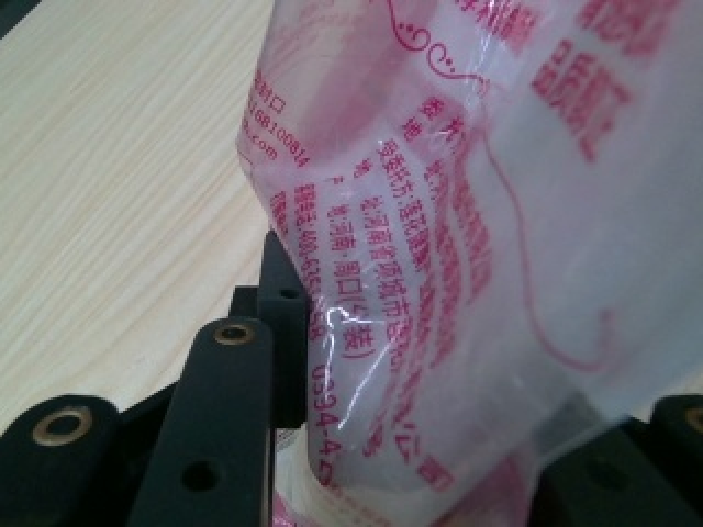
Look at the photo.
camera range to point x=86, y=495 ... 5 cm
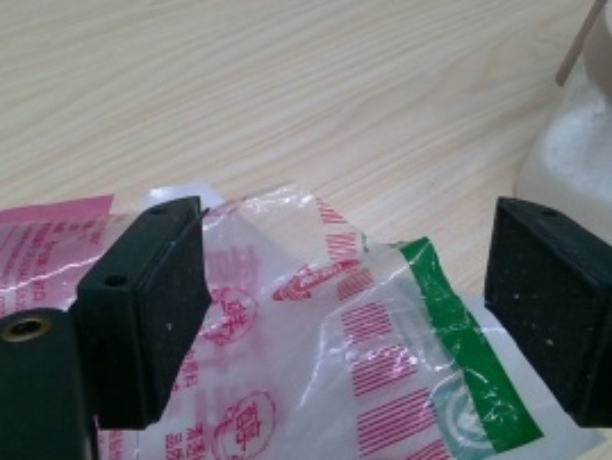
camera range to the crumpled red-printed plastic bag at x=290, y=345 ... 13 cm
